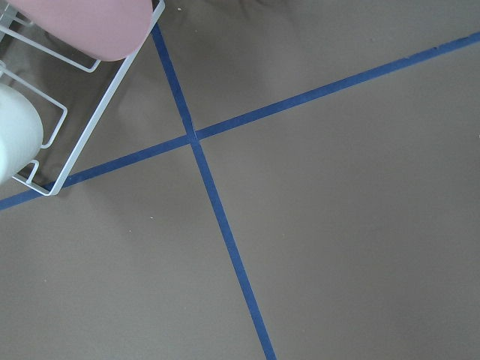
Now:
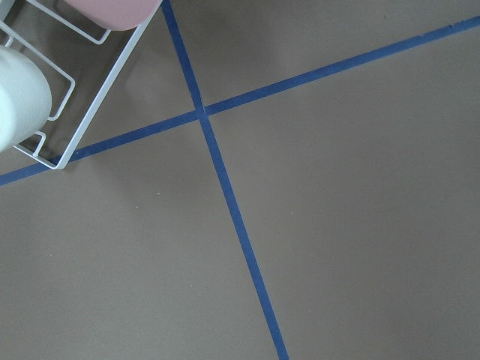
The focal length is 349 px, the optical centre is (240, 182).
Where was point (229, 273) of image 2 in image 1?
[222, 295]
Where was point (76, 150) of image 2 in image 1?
[70, 176]
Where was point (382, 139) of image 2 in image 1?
[371, 159]
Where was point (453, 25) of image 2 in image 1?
[438, 47]
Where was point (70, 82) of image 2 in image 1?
[61, 109]
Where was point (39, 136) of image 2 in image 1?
[32, 164]
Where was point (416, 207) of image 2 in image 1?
[406, 226]
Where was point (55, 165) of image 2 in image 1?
[48, 191]
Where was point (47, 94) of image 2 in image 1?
[38, 124]
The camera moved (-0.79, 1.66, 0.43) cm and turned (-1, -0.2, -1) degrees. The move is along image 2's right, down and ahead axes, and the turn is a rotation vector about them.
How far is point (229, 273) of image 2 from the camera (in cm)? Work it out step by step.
In image 1: (222, 295)
Lens distortion: small
Without the rotation = (222, 295) rotated by (1, 0.2, 1) degrees = (221, 288)
Shift in y = 288 - 273 = 15 px
Pixels from centre = 288 - 182 = 106 px
Depth = (focal length * move down - pixels from centre * move ahead) / shift = (349 * 1.66 - 106 * 0.43) / 15 = (579.34 - 45.58) / 15 = 533.76 / 15 = 35.6 cm
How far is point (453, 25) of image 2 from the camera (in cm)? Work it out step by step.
In image 1: (438, 47)
Lens distortion: small
Without the rotation = (438, 47) rotated by (1, 0.2, 1) degrees = (443, 43)
Shift in y = 43 - 25 = 18 px
Pixels from centre = 43 - 182 = -139 px
Depth = (focal length * move down - pixels from centre * move ahead) / shift = (349 * 1.66 - (-139) * 0.43) / 18 = (579.34 - (-59.77)) / 18 = 639.11 / 18 = 35.5 cm
